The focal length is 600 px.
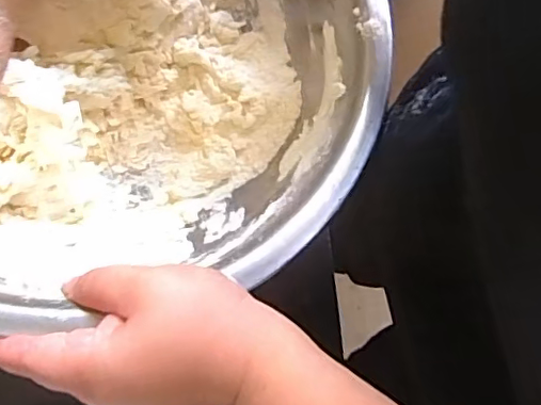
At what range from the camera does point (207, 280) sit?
0.275 meters

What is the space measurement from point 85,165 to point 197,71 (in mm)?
102

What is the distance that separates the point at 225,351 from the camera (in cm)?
26.1

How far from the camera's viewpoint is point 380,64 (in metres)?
0.339

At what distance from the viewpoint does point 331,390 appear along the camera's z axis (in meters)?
0.259

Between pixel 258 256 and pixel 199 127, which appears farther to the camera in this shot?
pixel 199 127

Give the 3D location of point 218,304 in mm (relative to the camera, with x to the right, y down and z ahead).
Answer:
(-25, 44, 269)

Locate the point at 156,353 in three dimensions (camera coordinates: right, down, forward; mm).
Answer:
(-50, 63, 258)

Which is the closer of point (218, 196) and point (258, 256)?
point (258, 256)

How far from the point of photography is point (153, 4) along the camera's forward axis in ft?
1.230

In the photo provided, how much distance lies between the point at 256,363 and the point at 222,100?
0.214 metres

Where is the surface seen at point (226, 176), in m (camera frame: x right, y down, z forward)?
(-0.031, -0.019, 0.403)

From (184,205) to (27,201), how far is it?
0.344 feet

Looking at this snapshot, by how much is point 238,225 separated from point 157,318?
0.424 ft

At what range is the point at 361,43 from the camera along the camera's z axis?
1.139 ft

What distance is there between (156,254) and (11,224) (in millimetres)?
97

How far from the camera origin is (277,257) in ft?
1.001

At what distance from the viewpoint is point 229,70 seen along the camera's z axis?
419 mm

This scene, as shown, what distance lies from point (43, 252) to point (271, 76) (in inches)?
7.73

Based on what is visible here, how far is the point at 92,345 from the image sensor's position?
255mm
